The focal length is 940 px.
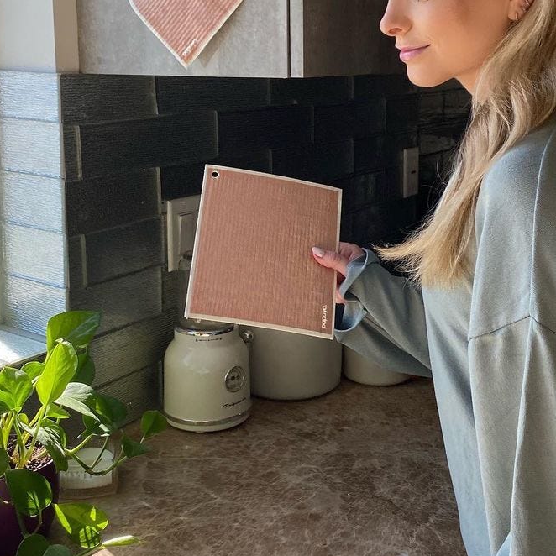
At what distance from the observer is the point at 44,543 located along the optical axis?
1.03 meters

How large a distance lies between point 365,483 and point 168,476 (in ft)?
0.94

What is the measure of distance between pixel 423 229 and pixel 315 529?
44cm

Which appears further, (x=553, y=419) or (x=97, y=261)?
(x=97, y=261)

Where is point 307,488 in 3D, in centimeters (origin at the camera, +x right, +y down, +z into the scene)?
(4, 30, 135)

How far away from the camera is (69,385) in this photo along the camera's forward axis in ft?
3.86

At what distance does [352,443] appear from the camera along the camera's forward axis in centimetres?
150

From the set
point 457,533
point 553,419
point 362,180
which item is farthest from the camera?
point 362,180

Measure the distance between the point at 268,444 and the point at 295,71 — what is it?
24.7 inches

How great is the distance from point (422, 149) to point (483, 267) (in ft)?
4.51

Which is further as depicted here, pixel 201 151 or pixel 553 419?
pixel 201 151

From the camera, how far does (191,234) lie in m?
1.60

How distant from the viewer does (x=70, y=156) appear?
1377 mm

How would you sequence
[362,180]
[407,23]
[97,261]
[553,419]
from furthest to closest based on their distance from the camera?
[362,180], [97,261], [407,23], [553,419]

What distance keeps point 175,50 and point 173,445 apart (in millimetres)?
617

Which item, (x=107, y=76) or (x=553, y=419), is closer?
(x=553, y=419)

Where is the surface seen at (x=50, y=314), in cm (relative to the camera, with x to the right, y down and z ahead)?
(-34, 5, 143)

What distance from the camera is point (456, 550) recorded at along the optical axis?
47.0 inches

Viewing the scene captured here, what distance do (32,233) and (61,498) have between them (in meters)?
0.39

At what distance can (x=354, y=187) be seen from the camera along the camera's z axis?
1986 mm

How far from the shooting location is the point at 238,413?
1544 mm

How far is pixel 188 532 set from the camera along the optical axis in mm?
1234

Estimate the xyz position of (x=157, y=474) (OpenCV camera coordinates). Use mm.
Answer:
(-176, 285, 1396)
